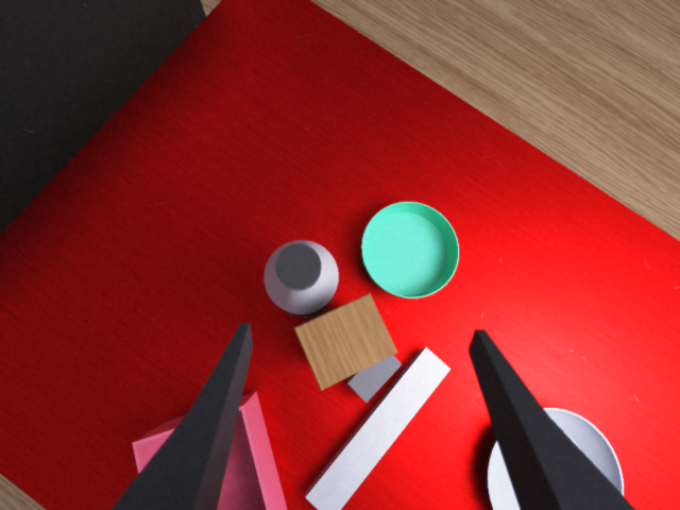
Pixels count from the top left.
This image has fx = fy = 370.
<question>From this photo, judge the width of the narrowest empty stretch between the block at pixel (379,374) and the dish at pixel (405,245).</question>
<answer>~0.052 m</answer>
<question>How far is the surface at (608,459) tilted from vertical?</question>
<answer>~37°</answer>
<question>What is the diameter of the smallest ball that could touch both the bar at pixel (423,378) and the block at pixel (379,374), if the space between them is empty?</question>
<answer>~0.010 m</answer>
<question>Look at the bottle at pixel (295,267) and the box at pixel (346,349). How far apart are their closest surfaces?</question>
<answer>~0.006 m</answer>
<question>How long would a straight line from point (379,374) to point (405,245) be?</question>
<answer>~0.141 m</answer>
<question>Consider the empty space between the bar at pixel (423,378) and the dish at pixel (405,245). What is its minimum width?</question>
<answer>~0.052 m</answer>
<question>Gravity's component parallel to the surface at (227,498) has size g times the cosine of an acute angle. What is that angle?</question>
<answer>~90°</answer>
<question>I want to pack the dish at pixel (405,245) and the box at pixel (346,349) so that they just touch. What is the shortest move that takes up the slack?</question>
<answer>~0.034 m</answer>
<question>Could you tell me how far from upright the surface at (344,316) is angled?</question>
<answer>~90°</answer>
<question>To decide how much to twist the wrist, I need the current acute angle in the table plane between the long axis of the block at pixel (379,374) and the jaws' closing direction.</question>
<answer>~46°</answer>
